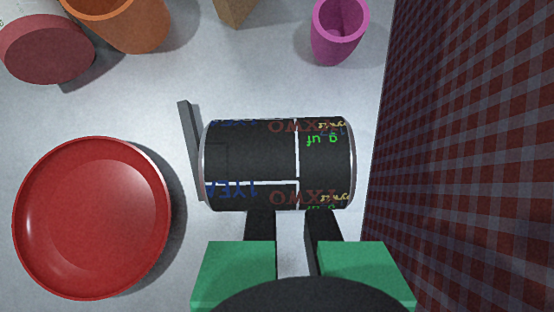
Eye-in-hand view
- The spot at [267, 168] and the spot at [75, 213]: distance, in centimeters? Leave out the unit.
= 20.1
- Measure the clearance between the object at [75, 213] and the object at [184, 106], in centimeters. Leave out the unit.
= 2.3
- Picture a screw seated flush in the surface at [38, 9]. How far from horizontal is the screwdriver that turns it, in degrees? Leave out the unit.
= 48
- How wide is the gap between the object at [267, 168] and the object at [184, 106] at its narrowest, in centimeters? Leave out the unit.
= 0.8
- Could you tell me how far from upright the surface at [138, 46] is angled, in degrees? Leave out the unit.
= 2
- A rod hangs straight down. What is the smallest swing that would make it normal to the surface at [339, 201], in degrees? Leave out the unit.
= 55
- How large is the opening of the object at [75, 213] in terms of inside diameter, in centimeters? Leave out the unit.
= 13.8
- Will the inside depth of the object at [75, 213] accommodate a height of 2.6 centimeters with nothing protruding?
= No.
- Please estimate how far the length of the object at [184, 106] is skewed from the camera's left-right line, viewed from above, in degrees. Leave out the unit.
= 75
